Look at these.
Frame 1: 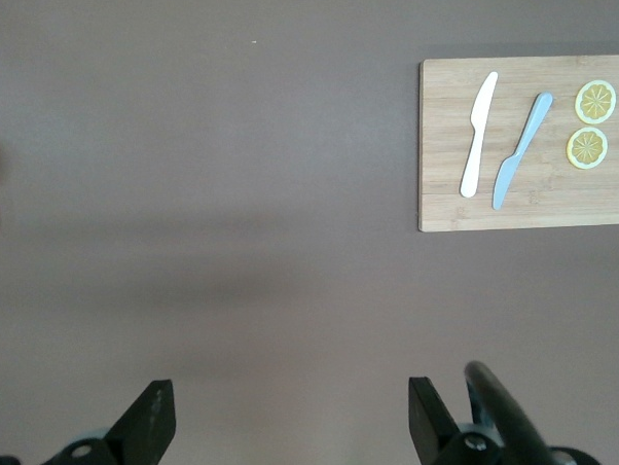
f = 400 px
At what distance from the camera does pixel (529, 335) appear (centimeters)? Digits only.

62.3

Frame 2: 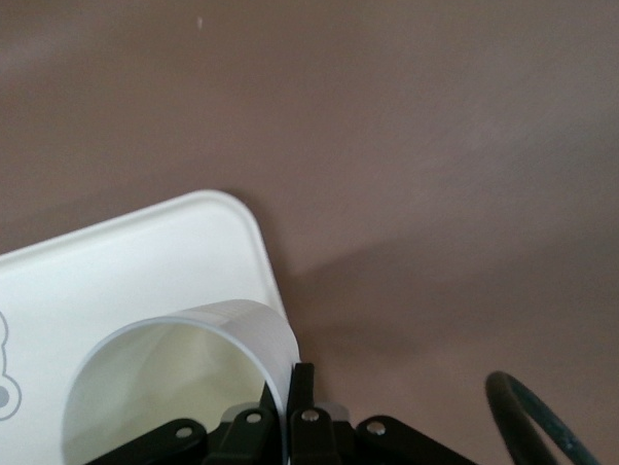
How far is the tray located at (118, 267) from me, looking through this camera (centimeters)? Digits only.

25.5

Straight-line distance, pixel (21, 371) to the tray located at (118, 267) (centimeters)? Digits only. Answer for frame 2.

9.9

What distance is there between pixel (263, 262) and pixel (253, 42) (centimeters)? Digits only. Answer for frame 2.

13.7

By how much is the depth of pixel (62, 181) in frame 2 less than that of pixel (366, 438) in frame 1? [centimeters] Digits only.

38.7

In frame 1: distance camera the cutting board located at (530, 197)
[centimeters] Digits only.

57.9

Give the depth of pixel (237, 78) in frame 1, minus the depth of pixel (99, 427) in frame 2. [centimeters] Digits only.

39.9

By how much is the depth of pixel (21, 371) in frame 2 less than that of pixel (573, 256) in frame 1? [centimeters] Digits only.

34.0

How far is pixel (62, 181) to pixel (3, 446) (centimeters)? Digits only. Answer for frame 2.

18.2

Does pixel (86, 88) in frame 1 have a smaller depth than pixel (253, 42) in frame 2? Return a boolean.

false

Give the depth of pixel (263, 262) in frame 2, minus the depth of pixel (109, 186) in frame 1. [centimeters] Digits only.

-32.9

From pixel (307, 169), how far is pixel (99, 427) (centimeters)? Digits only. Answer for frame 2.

16.9

